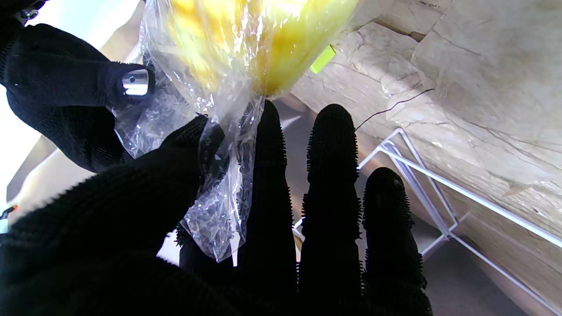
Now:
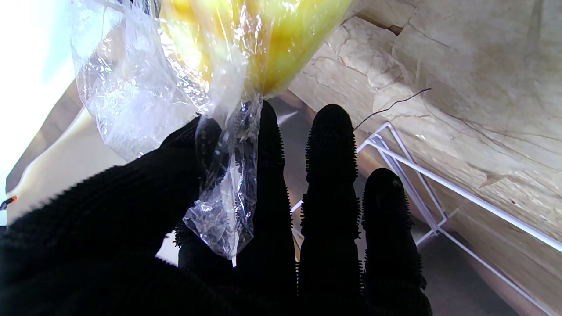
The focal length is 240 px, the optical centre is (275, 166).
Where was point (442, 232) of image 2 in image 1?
[453, 237]
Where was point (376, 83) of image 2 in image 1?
[390, 89]
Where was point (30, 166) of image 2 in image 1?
[30, 175]
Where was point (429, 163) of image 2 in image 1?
[442, 169]
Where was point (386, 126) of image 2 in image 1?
[398, 132]
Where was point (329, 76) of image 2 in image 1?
[337, 81]
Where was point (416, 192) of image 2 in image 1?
[428, 197]
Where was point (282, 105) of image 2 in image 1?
[286, 109]
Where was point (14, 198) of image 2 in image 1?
[15, 207]
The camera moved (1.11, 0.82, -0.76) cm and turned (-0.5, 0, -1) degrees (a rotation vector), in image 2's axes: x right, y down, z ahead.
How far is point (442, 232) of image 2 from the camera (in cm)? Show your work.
In image 1: (453, 237)
Lens distortion: small
Corrected for the turn = (453, 237) rotated by (0.5, 0, 1) degrees = (451, 238)
Shift in x = 451 - 442 = 9 px, too small to triangulate
Depth by eye ≈ 41.3 cm
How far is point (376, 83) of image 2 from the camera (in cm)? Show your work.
In image 1: (390, 89)
Lens distortion: small
Corrected for the turn = (390, 89) rotated by (0.5, 0, 1) degrees = (392, 89)
Shift in x = 392 - 376 = 16 px
Pixels from centre = 392 - 275 = 117 px
Depth = (focal length × move right - pixels from centre × move ahead) / shift = (240 × 1.11 - 117 × (-0.76)) / 16 = (266.4 - (-88.92)) / 16 = 355.32 / 16 = 22.2 cm
